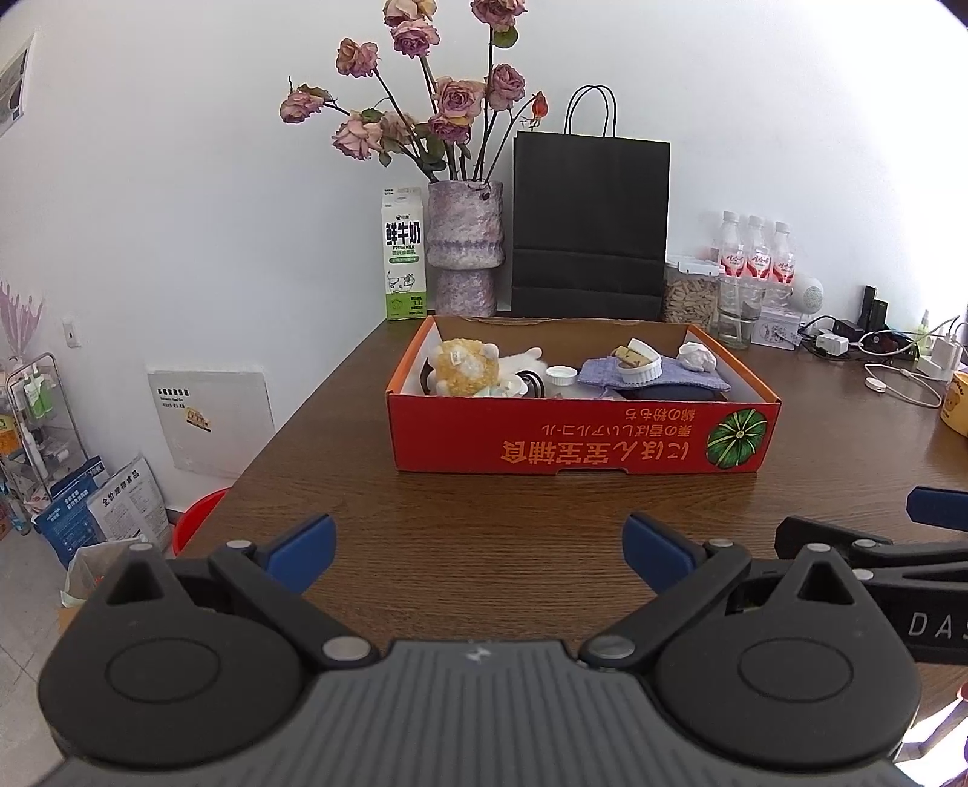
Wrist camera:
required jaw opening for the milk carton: 69 mm.
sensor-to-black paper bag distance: 666 mm.
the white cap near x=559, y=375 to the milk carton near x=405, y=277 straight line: 444 mm.
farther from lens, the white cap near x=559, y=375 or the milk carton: The milk carton.
